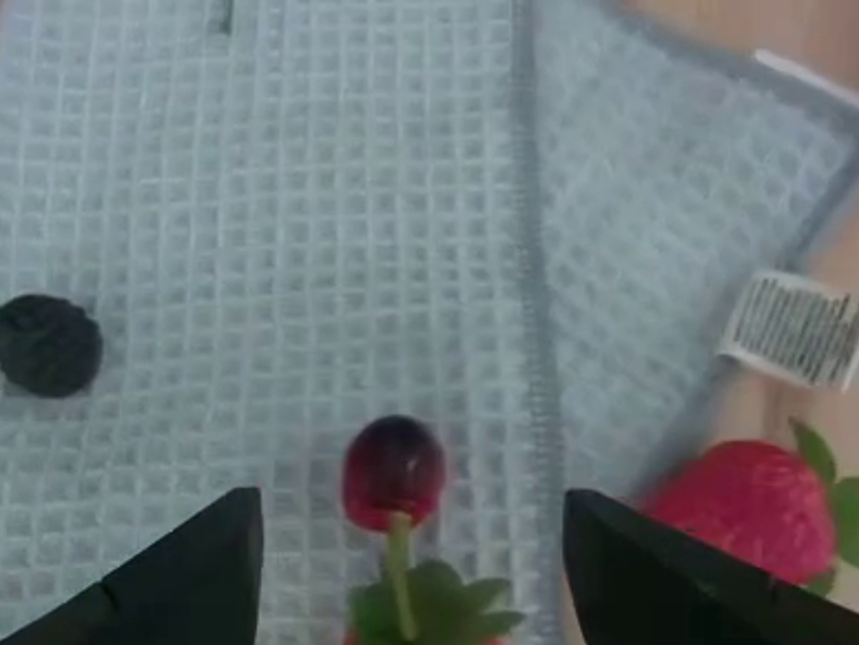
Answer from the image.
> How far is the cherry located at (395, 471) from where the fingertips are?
3.0cm
